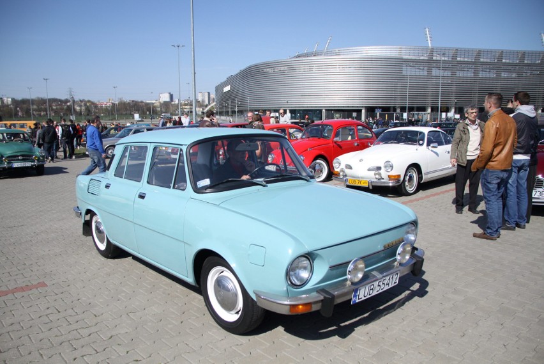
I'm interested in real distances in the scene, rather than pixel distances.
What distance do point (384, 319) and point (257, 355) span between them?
4.19ft

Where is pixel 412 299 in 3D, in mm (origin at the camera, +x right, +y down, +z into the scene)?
(1455, 1219, 4027)

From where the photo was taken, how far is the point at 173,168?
13.2 feet

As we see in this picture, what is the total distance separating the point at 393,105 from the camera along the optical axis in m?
78.6

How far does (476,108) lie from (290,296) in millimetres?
6410

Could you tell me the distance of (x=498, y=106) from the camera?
5672 mm

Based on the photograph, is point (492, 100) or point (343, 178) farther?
point (343, 178)

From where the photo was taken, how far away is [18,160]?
14047 millimetres

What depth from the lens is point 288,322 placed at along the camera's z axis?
3.61 m

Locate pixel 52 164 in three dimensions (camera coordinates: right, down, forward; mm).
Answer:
(-10630, -864, 18750)

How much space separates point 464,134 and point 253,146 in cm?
524

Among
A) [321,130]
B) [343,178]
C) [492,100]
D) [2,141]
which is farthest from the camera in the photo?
[2,141]

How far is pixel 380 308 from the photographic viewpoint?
3.84 metres

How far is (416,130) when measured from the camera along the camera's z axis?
10.3 meters

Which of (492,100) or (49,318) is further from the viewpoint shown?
(492,100)

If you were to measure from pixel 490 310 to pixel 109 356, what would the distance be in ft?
11.5

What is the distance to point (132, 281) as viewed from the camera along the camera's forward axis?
4.68 m

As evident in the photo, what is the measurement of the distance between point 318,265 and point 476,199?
6.02 metres

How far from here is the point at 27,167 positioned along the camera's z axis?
46.7 feet

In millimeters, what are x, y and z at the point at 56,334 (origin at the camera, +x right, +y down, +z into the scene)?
(-1949, 1380, 3510)

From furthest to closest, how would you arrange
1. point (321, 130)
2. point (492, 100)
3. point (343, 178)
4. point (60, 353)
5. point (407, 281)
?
point (321, 130) > point (343, 178) > point (492, 100) > point (407, 281) > point (60, 353)

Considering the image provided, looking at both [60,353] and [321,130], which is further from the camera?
[321,130]

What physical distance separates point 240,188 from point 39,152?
44.9 ft
